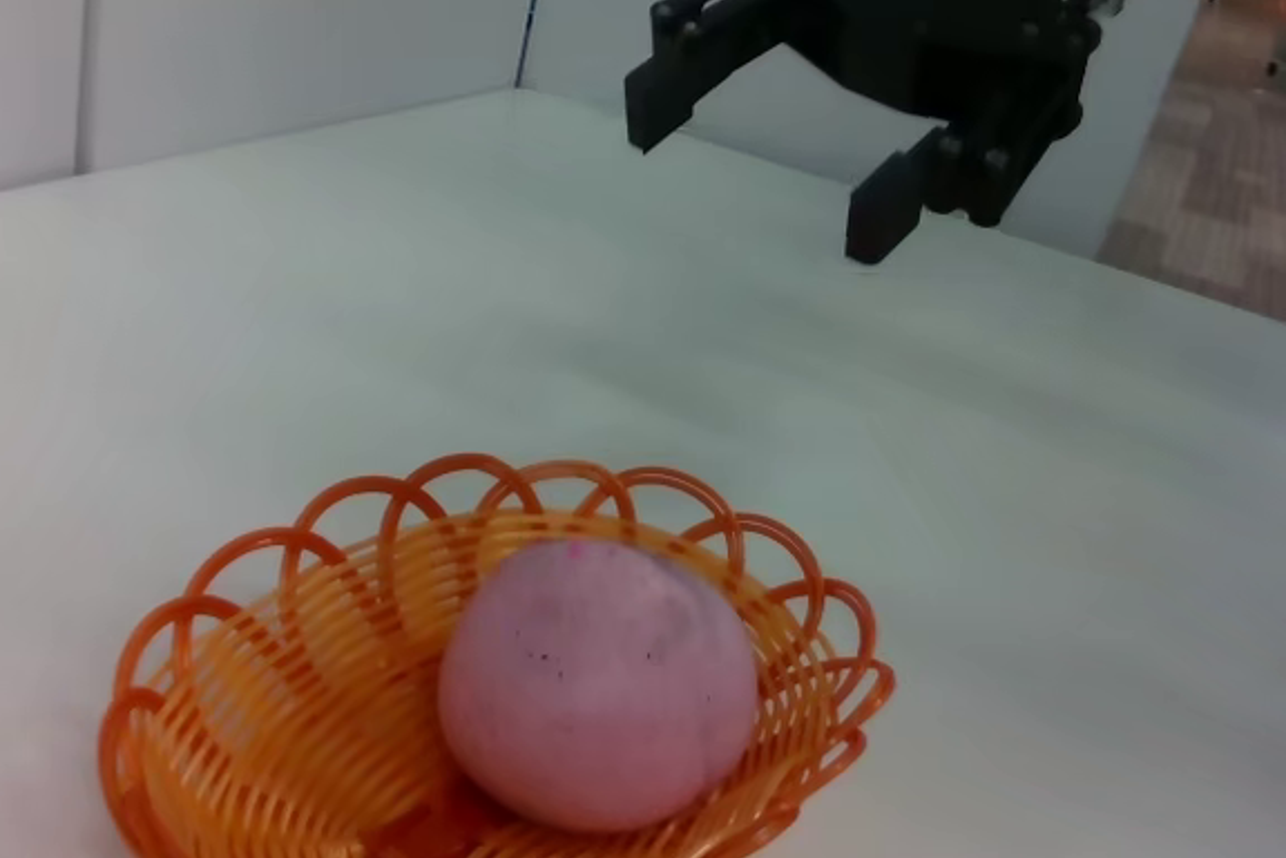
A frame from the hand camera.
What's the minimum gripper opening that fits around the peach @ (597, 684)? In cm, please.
6.2 cm.
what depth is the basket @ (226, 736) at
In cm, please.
25.0 cm.
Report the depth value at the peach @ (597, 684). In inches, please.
9.7 in.
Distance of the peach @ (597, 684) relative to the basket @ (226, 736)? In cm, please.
6.8 cm.
